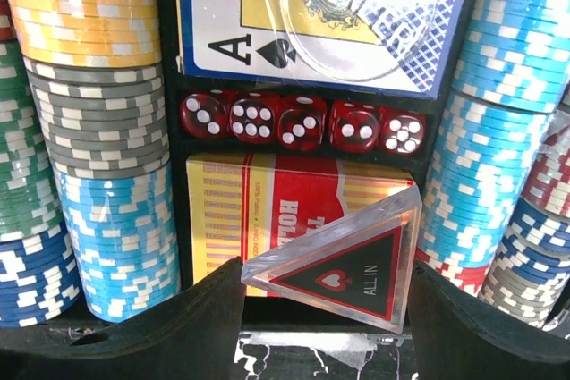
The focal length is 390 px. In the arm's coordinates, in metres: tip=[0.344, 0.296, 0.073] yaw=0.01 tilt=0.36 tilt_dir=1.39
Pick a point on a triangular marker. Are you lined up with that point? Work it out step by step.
Triangular marker: pixel (339, 268)
Spot straight below the gripper: (310, 264)
Error right in the picture ≈ 0.010 m
Error up in the picture ≈ 0.006 m
Picture right, in the arm's axes = (cos(yaw), sin(yaw)) = (cos(0.01), sin(0.01)) = (1.000, 0.010)
Picture up, in the arm's axes = (-sin(yaw), cos(yaw)) = (-0.010, 1.000)
Move = error right × picture right + error up × picture up = 0.010 × (1.000, 0.010) + 0.006 × (-0.010, 1.000) = (0.010, 0.006) m
New position = tip + move = (0.344, 0.296) + (0.010, 0.006) = (0.354, 0.302) m
Distance to move = √(0.010² + 0.006²) = 0.012 m
Lined up (within 0.02 m)? 0.012 < 0.02, so yes
